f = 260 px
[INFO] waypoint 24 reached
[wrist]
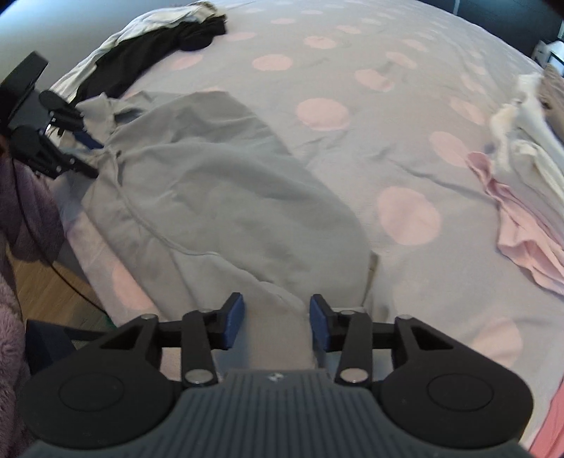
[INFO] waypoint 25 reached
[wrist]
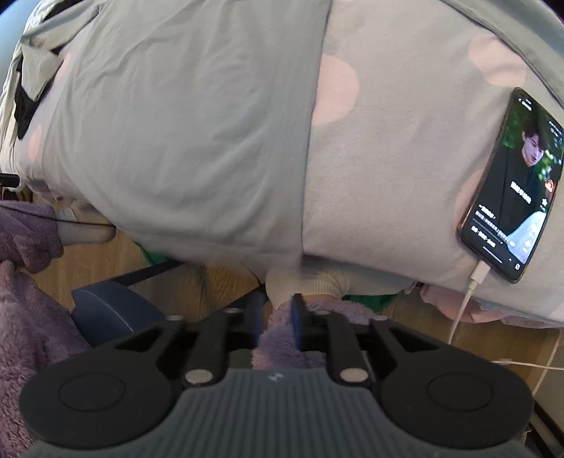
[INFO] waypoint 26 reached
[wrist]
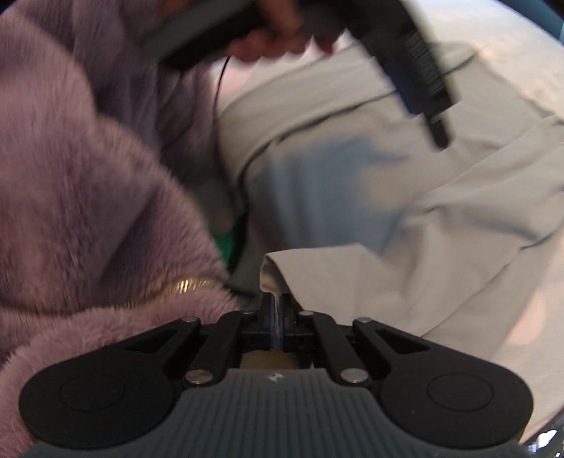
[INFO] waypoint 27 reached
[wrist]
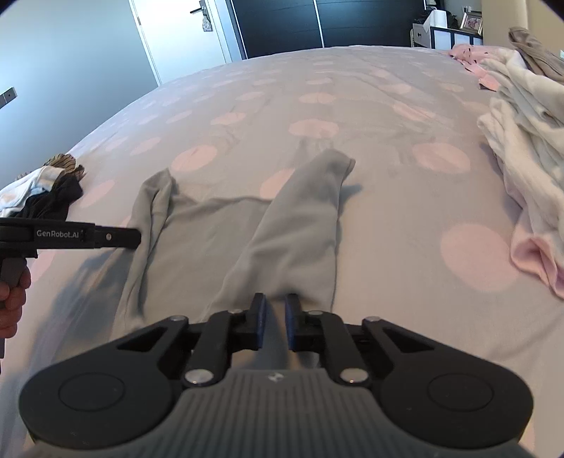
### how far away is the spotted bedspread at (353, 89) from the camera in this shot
about 47.2 centimeters

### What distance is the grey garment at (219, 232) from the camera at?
about 23.5 centimeters

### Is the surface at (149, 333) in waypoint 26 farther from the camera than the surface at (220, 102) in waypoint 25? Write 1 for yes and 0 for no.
0

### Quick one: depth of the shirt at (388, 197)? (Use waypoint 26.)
about 22.7 centimeters

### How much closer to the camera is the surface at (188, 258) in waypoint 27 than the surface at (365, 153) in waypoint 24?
6.0 centimeters

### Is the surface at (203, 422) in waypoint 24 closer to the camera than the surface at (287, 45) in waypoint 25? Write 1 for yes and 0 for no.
1

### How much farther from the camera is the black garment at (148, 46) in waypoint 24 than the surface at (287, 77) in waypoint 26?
8.0 centimeters

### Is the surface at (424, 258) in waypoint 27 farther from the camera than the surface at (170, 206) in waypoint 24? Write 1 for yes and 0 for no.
0

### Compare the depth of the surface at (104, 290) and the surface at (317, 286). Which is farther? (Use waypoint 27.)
the surface at (104, 290)

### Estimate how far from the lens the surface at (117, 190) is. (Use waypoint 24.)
about 25.3 centimeters

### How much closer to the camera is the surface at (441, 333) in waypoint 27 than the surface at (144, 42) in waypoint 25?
10.0 centimeters

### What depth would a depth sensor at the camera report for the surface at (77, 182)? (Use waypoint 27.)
about 36.8 centimeters

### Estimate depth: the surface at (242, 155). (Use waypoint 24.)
about 24.1 centimeters

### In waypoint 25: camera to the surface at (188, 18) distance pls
about 21.6 centimeters

